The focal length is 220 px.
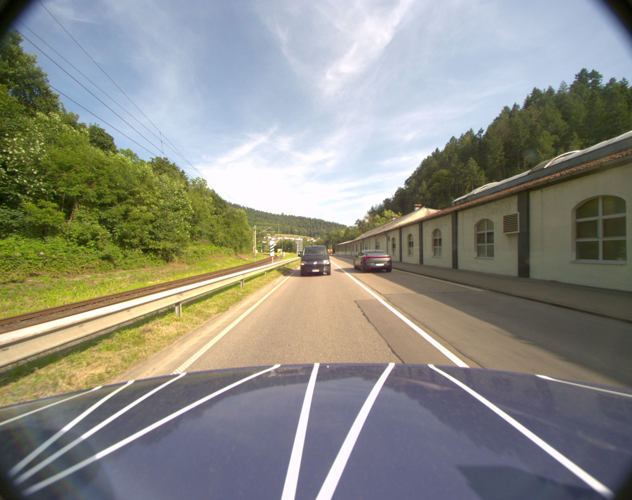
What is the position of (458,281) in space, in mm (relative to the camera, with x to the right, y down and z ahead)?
(6691, 1374, 10554)

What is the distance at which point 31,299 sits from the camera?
1014 centimetres

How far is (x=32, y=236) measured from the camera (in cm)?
1511

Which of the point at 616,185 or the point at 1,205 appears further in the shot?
the point at 1,205

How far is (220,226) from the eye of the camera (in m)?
53.9

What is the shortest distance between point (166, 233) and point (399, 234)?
24844 mm

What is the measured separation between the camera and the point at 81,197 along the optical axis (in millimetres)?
18588

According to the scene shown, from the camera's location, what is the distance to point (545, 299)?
21.9ft

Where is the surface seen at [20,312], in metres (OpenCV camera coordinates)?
(-11.87, 2.40, 8.88)

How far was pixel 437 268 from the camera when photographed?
668 inches

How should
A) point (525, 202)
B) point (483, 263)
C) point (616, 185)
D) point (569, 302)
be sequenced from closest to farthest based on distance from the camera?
point (569, 302)
point (616, 185)
point (525, 202)
point (483, 263)

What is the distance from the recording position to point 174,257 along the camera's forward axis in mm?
25644

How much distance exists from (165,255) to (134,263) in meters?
4.63

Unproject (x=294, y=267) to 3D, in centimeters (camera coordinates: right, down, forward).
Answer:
(-223, 145, 2149)

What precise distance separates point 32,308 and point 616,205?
2204cm

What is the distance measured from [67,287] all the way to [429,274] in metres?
20.6

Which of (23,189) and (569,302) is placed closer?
(569,302)

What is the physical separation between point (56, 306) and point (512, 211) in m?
21.3

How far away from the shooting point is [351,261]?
105 feet

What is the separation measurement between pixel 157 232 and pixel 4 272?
1115 cm

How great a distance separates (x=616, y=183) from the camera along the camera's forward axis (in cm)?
678

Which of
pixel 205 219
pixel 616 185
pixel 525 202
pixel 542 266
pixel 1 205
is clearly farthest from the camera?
pixel 205 219

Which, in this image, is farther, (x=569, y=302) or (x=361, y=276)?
(x=361, y=276)
